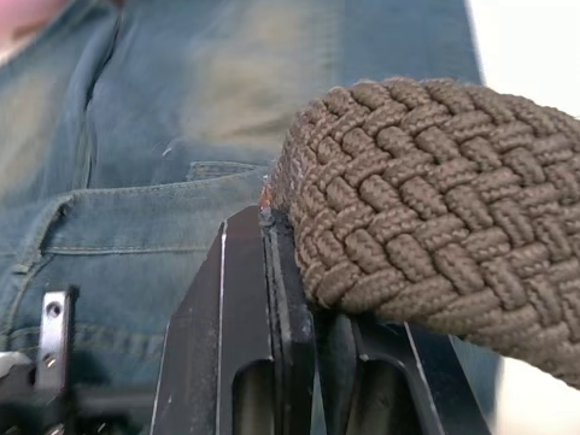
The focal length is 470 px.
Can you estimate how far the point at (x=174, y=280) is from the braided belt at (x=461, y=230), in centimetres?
around 22.4 cm
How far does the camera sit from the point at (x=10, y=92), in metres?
around 0.446 m
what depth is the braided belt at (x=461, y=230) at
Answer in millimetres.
around 60 mm
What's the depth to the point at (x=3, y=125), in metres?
around 0.423 m
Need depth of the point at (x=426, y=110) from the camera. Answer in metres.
around 0.066 m
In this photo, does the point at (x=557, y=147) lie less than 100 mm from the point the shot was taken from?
yes
